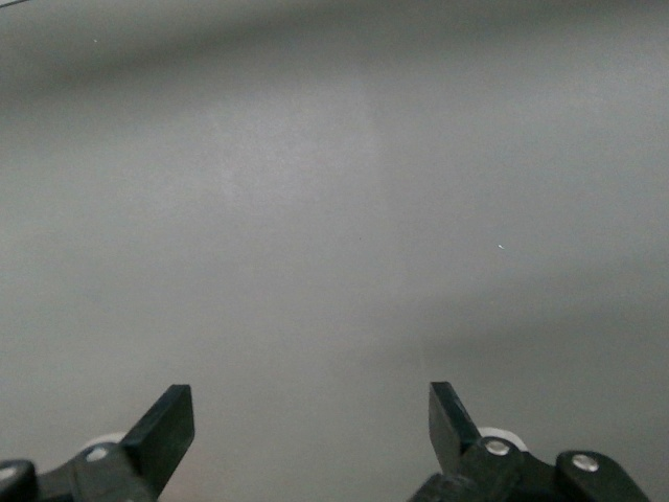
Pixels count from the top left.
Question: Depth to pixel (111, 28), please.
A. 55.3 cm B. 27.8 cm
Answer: A. 55.3 cm

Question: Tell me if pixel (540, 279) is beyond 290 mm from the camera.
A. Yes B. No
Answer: A. Yes

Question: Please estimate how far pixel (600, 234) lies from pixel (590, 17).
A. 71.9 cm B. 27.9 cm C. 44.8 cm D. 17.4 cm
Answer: B. 27.9 cm

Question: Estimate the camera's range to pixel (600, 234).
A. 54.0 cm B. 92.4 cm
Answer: A. 54.0 cm

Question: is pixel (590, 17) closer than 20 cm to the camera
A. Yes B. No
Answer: B. No

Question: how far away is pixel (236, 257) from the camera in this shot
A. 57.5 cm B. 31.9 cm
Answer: A. 57.5 cm

